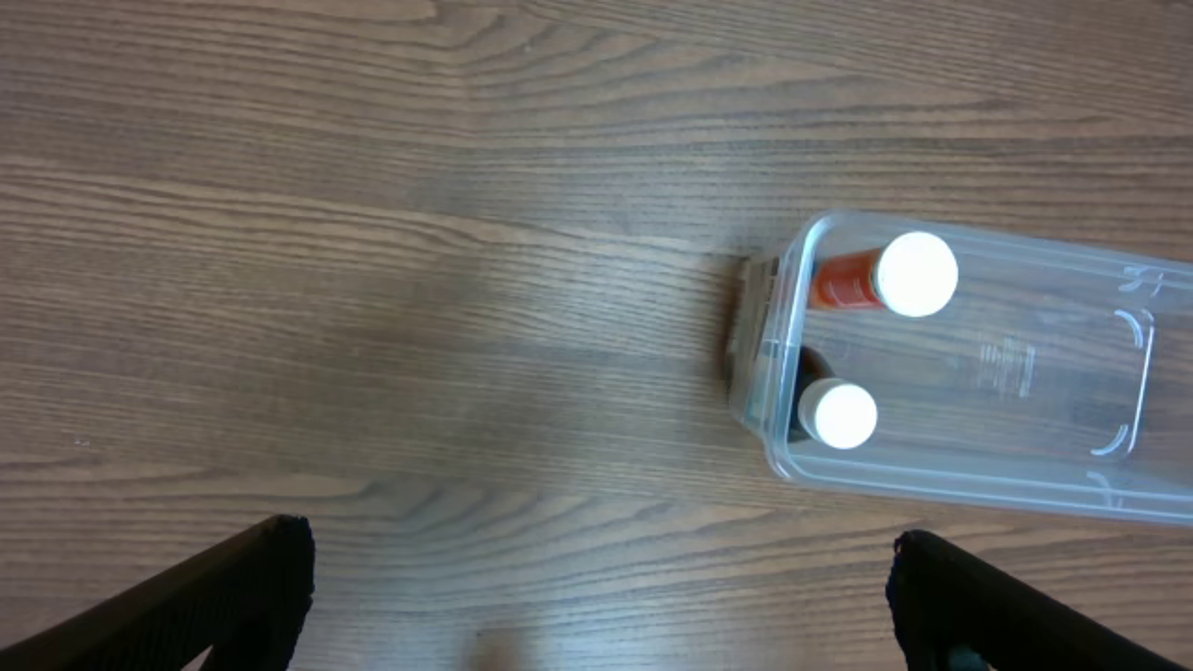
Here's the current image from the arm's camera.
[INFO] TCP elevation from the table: 0.276 meters
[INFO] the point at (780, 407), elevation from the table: 0.091 meters
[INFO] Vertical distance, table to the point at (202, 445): 0.000 meters
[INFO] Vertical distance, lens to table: 0.369 meters
